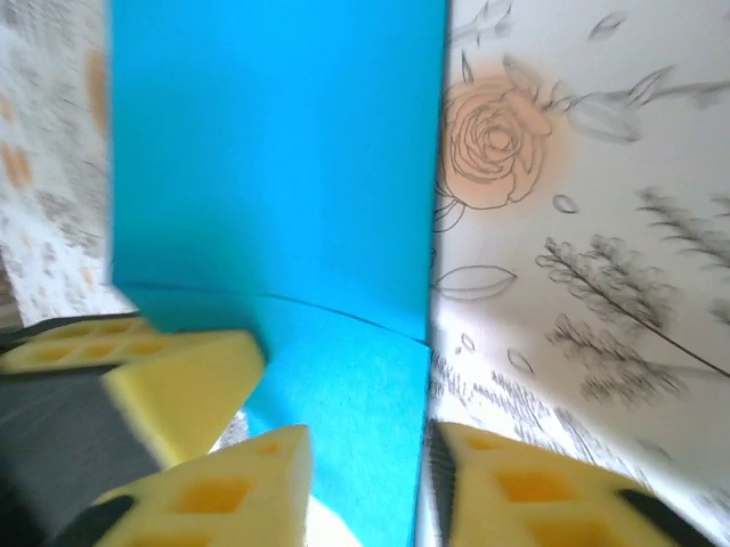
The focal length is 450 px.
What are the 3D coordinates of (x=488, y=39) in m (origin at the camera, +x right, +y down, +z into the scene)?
(0.023, -0.045, 0.085)

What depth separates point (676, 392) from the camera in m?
0.081

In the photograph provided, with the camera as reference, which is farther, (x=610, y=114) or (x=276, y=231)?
(x=276, y=231)

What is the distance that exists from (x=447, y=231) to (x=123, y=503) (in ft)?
0.259

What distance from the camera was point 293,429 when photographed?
0.085 metres

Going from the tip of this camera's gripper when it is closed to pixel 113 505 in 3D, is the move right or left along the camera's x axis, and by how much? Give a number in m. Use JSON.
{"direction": "left", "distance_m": 0.036}

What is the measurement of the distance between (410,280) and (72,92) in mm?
218

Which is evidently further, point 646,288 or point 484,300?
point 484,300

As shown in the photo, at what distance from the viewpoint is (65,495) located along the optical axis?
10.7 centimetres

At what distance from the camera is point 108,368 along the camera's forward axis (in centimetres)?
10.6

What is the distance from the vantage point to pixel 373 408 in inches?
5.15

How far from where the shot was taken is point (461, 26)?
88 millimetres

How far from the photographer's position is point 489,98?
8.8cm

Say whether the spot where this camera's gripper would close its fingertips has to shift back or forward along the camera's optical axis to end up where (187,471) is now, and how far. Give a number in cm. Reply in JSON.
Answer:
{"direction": "back", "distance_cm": 2.4}

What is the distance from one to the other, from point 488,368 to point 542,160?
5.0 centimetres

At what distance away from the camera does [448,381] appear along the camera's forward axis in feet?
0.380

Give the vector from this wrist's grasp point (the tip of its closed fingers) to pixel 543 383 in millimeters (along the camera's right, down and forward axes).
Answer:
(38, -11, 5)

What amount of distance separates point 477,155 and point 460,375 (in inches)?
2.14

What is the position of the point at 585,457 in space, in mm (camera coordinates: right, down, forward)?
(48, 40, 97)

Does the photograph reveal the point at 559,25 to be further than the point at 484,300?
No

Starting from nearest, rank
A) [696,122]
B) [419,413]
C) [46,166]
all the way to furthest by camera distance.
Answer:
1. [696,122]
2. [419,413]
3. [46,166]

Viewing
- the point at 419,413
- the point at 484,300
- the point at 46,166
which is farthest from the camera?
the point at 46,166

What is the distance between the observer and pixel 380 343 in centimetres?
12.3

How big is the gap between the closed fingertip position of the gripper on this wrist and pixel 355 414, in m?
0.043

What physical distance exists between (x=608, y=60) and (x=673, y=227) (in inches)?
1.18

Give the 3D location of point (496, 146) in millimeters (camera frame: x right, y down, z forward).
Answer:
(26, -26, 90)

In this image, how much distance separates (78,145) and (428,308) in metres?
0.228
